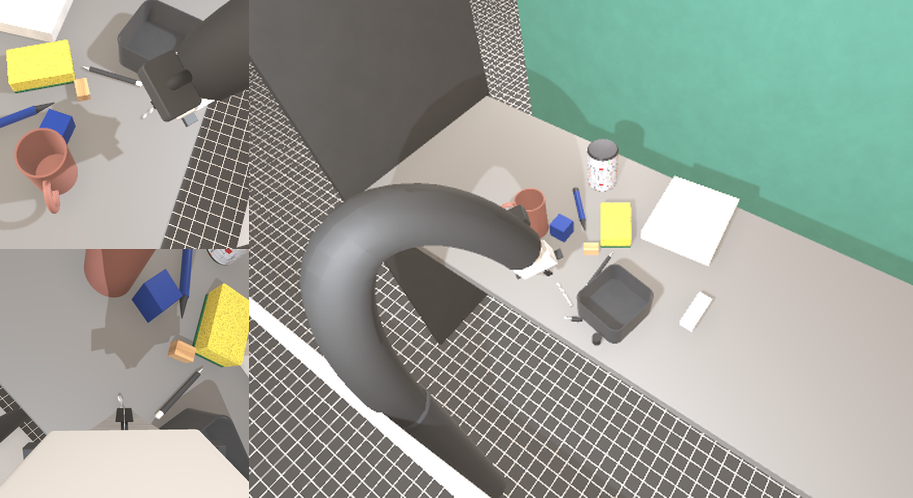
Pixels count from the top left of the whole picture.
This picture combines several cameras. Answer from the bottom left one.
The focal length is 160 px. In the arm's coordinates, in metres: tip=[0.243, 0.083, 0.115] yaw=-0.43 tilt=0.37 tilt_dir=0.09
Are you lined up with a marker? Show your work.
Marker: at (185, 277)
Spot straight below the gripper: (107, 404)
Error right in the image ≈ 0.116 m
Error up in the image ≈ 0.182 m
Image right, in the arm's axes = (cos(yaw), sin(yaw)) = (cos(-0.43), sin(-0.43)) = (0.909, -0.417)
Image up, in the arm's axes = (-sin(yaw), cos(yaw)) = (0.417, 0.909)
Move = error right × image right + error up × image up = 0.116 × (0.909, -0.417) + 0.182 × (0.417, 0.909) = (0.181, 0.117) m
Target = tip + move = (0.243, 0.083) + (0.181, 0.117) = (0.424, 0.200) m
Length of the move = √(0.181² + 0.117²) = 0.216 m
Lined up (within 0.02 m)? 0.216 ≥ 0.02, so no
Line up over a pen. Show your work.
Pen: at (178, 394)
Spot straight below the gripper: (107, 404)
Error right in the image ≈ 0.103 m
Error up in the image ≈ 0.009 m
Image right, in the arm's axes = (cos(yaw), sin(yaw)) = (cos(-0.43), sin(-0.43)) = (0.909, -0.417)
Image up, in the arm's axes = (-sin(yaw), cos(yaw)) = (0.417, 0.909)
Move = error right × image right + error up × image up = 0.103 × (0.909, -0.417) + 0.009 × (0.417, 0.909) = (0.097, -0.035) m
Target = tip + move = (0.243, 0.083) + (0.097, -0.035) = (0.340, 0.048) m
Length of the move = √(0.097² + (-0.035)²) = 0.103 m
Lined up before moving (within 0.02 m)? 0.103 ≥ 0.02, so no
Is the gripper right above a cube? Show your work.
Cube: at (156, 295)
Spot straight below the gripper: (107, 404)
Error right in the image ≈ 0.051 m
Error up in the image ≈ 0.130 m
Image right, in the arm's axes = (cos(yaw), sin(yaw)) = (cos(-0.43), sin(-0.43)) = (0.909, -0.417)
Image up, in the arm's axes = (-sin(yaw), cos(yaw)) = (0.417, 0.909)
Move = error right × image right + error up × image up = 0.051 × (0.909, -0.417) + 0.130 × (0.417, 0.909) = (0.101, 0.097) m
Target = tip + move = (0.243, 0.083) + (0.101, 0.097) = (0.344, 0.180) m
Length of the move = √(0.101² + 0.097²) = 0.140 m
Lined up (within 0.02 m)? 0.140 ≥ 0.02, so no
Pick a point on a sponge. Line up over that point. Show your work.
Sponge: at (222, 327)
Spot straight below the gripper: (107, 404)
Error right in the image ≈ 0.162 m
Error up in the image ≈ 0.105 m
Image right, in the arm's axes = (cos(yaw), sin(yaw)) = (cos(-0.43), sin(-0.43)) = (0.909, -0.417)
Image up, in the arm's axes = (-sin(yaw), cos(yaw)) = (0.417, 0.909)
Move = error right × image right + error up × image up = 0.162 × (0.909, -0.417) + 0.105 × (0.417, 0.909) = (0.191, 0.028) m
Target = tip + move = (0.243, 0.083) + (0.191, 0.028) = (0.434, 0.111) m
Length of the move = √(0.191² + 0.028²) = 0.193 m
Lined up before moving (within 0.02 m)? 0.193 ≥ 0.02, so no
